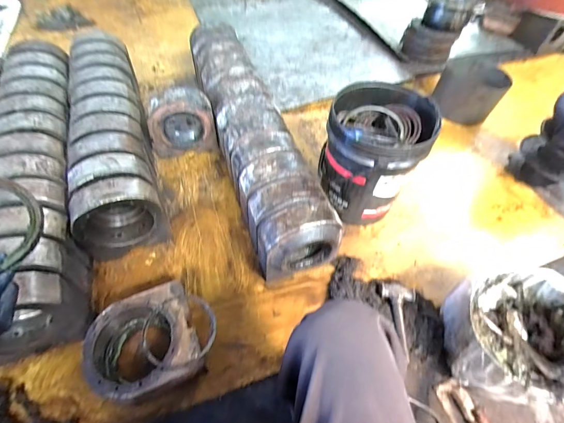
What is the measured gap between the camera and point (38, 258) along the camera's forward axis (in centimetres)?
74.6

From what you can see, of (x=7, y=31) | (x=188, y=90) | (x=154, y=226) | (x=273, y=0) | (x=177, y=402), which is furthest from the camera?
(x=273, y=0)

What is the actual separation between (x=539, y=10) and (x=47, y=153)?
106.20 inches

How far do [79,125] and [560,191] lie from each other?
1832 mm

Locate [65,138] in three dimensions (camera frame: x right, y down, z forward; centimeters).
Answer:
(-70.1, -23.7, 103.3)

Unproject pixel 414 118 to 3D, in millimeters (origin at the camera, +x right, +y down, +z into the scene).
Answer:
(375, -264, 896)

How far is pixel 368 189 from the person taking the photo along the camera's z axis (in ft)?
3.11

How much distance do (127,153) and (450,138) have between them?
1.38 meters

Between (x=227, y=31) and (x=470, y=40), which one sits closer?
(x=227, y=31)

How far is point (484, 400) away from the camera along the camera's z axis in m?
0.82

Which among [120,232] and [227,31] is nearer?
[120,232]

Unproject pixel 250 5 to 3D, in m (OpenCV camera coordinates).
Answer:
(-0.226, -1.482, 2.285)

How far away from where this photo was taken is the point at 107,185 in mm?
830

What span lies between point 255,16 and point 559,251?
2.14 m

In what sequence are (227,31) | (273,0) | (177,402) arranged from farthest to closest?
(273,0) → (227,31) → (177,402)

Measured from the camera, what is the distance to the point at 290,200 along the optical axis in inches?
33.09

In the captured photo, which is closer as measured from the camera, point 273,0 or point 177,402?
point 177,402

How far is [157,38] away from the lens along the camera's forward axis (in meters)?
1.85

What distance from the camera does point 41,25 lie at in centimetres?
188.8

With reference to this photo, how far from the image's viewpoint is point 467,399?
80.4 cm

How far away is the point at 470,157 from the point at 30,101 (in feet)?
5.65

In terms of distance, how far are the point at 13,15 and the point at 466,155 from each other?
109.41 inches

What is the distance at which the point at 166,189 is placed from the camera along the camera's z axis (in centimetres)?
116.5
